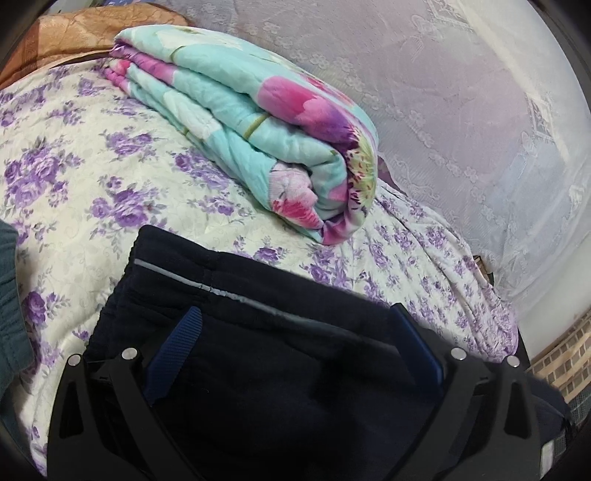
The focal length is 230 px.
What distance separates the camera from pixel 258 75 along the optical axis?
0.170 metres

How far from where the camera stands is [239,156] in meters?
0.193

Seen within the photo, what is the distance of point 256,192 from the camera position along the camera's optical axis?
19.8 centimetres

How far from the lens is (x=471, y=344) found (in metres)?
0.416

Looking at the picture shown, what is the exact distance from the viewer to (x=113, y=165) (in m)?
0.124

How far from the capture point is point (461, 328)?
1.363 ft

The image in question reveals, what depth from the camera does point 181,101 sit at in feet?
0.603

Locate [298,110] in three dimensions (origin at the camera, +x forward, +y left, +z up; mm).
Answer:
(176, -5, 117)

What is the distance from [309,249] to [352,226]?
4.7 centimetres

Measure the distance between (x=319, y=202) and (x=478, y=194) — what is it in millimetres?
577

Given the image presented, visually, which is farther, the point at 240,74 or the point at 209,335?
the point at 240,74

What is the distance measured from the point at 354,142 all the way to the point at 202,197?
136 millimetres

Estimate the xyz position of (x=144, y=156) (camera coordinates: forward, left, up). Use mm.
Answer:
(147, 122, 71)

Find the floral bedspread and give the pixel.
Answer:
[74, 178]

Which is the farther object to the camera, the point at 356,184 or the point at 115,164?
the point at 356,184

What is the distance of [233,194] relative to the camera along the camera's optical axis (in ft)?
0.631

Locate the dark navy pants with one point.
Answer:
[281,363]

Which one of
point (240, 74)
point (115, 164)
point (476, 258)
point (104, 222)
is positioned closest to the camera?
point (104, 222)

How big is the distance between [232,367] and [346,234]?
163mm
